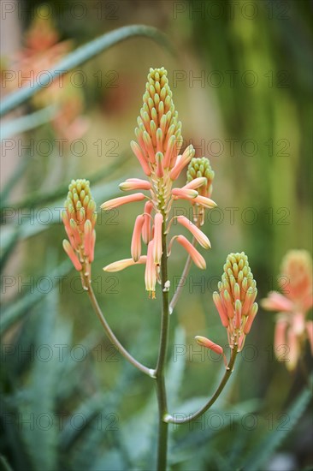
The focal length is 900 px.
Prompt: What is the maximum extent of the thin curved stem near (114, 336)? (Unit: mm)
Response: 74 mm.

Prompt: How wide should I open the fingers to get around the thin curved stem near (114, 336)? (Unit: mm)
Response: 4 mm.

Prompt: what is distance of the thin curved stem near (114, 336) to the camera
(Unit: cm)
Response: 59.5 cm.

